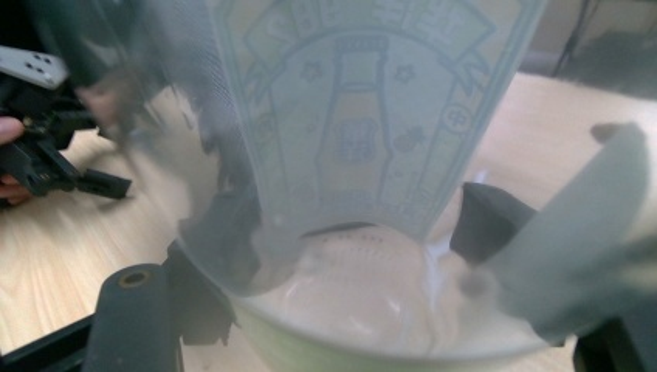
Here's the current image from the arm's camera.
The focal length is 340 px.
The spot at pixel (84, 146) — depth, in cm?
41.6 cm.

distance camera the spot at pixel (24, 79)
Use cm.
27.7 cm.

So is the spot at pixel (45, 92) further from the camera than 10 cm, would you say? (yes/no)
Yes.

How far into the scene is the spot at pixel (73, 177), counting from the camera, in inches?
11.8 in.

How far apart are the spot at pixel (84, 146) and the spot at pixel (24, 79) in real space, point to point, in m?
0.153 m.

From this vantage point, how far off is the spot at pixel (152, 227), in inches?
12.0 in.

